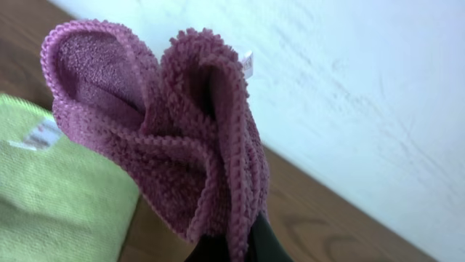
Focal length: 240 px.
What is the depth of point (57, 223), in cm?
19.2
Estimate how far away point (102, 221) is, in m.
0.213
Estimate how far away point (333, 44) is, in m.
0.287
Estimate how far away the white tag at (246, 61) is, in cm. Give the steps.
True span ~ 3.6 cm
Edge pixels: (246, 52), (248, 77)
Span in the image = sqrt((248 - 246)**2 + (77 - 52)**2) = 25 px
Distance = focal length * true span / span in the image = 240 * 3.6 / 25 = 34.6 cm
